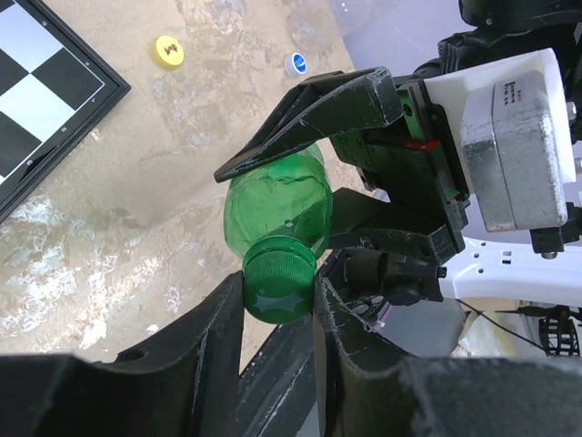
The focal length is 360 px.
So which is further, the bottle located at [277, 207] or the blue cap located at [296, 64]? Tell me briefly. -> The blue cap lies farther out.
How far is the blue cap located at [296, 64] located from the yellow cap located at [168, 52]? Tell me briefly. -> 0.196 m or so.
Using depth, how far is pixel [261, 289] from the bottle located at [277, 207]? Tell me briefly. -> About 0.050 m apart.
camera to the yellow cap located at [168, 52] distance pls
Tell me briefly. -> Somewhere near 0.345 m.
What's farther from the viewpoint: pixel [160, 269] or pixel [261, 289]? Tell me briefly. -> Pixel [160, 269] lies farther out.
